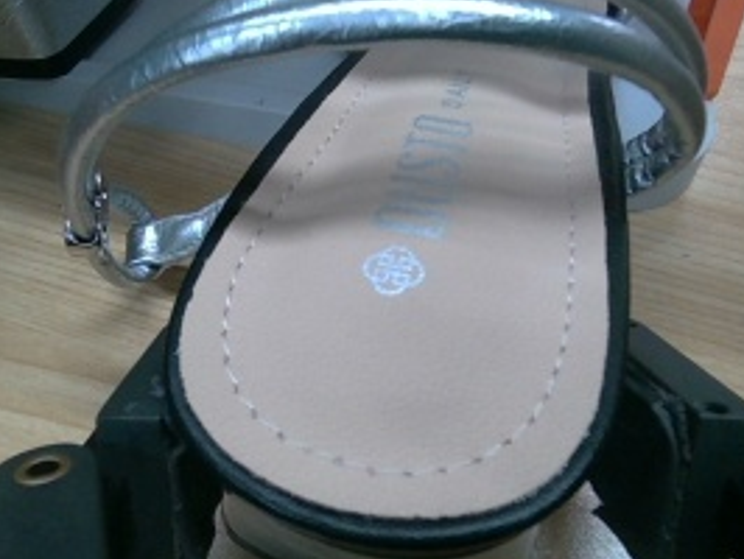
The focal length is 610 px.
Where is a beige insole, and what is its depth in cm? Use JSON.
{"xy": [392, 339], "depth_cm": 6.0}
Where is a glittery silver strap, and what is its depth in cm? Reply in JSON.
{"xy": [286, 15], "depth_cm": 5.5}
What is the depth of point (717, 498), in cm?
6.3
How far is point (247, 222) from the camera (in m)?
0.070
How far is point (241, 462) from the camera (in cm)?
5.3
